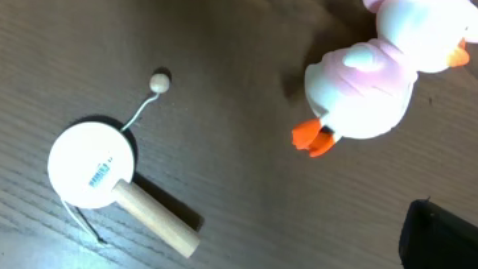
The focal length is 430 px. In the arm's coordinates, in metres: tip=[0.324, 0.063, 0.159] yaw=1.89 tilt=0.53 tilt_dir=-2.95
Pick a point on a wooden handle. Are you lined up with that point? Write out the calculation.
Wooden handle: pixel (139, 203)
Going straight down, the gripper lands at: (167, 145)
Offset right in the picture ≈ -0.016 m
Offset up in the picture ≈ -0.033 m
Picture right, in the arm's axes = (cos(yaw), sin(yaw)) = (cos(1.89), sin(1.89)) = (-0.314, 0.949)
Picture up, in the arm's axes = (-sin(yaw), cos(yaw)) = (-0.949, -0.314)
Move = offset right × picture right + offset up × picture up = -0.016 × (-0.314, 0.949) + (-0.033) × (-0.949, -0.314) = (0.036, -0.005) m
New position = tip + move = (0.324, 0.063) + (0.036, -0.005) = (0.360, 0.058) m
Length of the move = √(0.036² + (-0.005)²) = 0.036 m
Lined up (within 0.02 m)? 0.036 ≥ 0.02, so no
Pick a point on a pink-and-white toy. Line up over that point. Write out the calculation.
Pink-and-white toy: pixel (359, 83)
Going straight down, the gripper lands at: (167, 145)
Offset right in the picture ≈ 0.098 m
Offset up in the picture ≈ 0.037 m
Picture right, in the arm's axes = (cos(yaw), sin(yaw)) = (cos(1.89), sin(1.89)) = (-0.314, 0.949)
Picture up, in the arm's axes = (-sin(yaw), cos(yaw)) = (-0.949, -0.314)
Move = offset right × picture right + offset up × picture up = 0.098 × (-0.314, 0.949) + 0.037 × (-0.949, -0.314) = (-0.066, 0.081) m
New position = tip + move = (0.324, 0.063) + (-0.066, 0.081) = (0.258, 0.144) m
Length of the move = √((-0.066)² + 0.081²) = 0.104 m
Lined up to begin with (within 0.02 m)? 0.104 ≥ 0.02, so no
